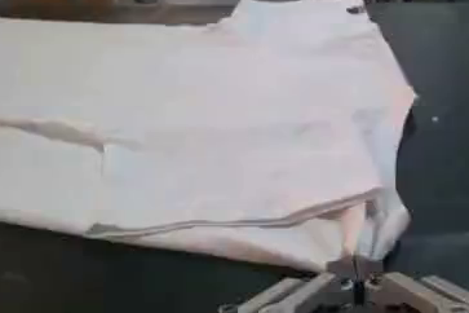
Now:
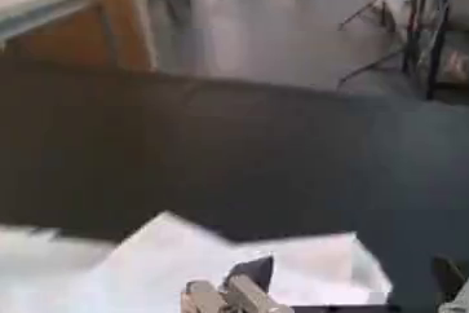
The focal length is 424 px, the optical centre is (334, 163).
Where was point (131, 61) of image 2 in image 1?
hidden
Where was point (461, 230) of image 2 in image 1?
[419, 78]
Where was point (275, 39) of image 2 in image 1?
hidden
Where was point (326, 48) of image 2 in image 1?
hidden
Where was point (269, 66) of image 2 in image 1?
hidden
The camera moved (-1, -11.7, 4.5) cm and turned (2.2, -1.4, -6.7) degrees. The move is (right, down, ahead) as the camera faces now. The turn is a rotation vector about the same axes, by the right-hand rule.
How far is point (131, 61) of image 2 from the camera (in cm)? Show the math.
Match in image 1: hidden, so can't triangulate
Estimated depth ≈ 116.9 cm
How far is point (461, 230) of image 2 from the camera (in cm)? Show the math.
Match in image 1: (419, 78)
Lens distortion: small
Corrected for the turn = (419, 78) rotated by (-2.2, 1.4, 6.7) degrees = (438, 105)
Parallax in y = 105 − 230 = -125 px
Pixels from centre = 105 − 163 = -58 px
Depth = (focal length × move down − pixels from centre × move ahead) / parallax = (424 × (-11.7) − (-58) × 4.5) / (-125) = (-4960.8 − (-261)) / (-125) = -4699.8 / (-125) = 37.6 cm
